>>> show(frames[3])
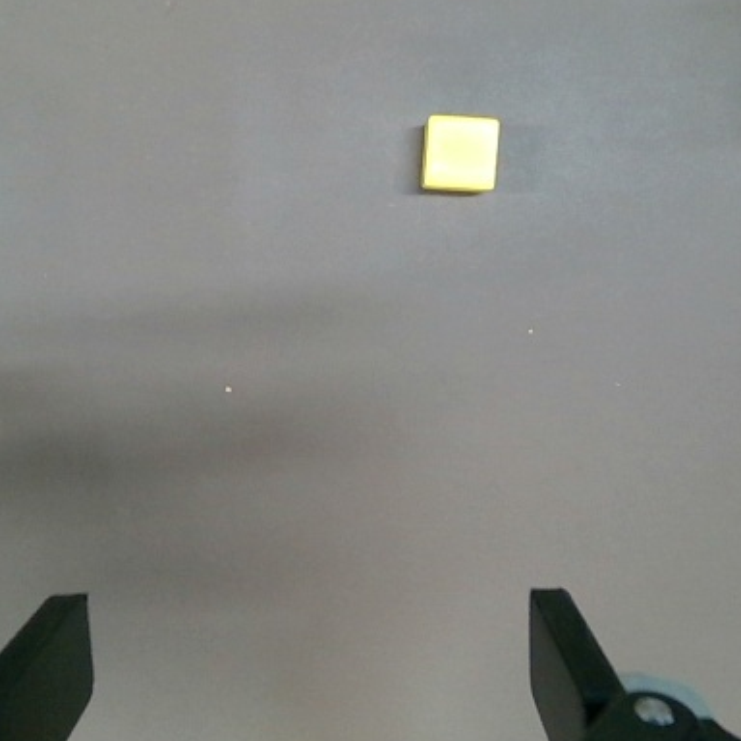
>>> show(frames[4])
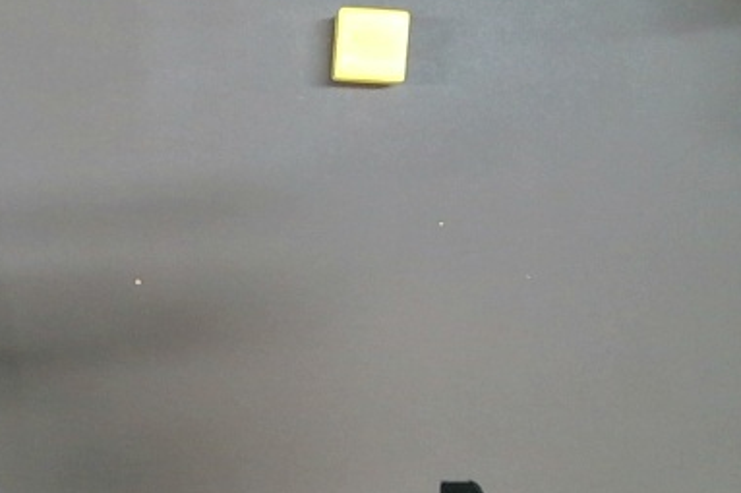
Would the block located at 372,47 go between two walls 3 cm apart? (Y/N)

N

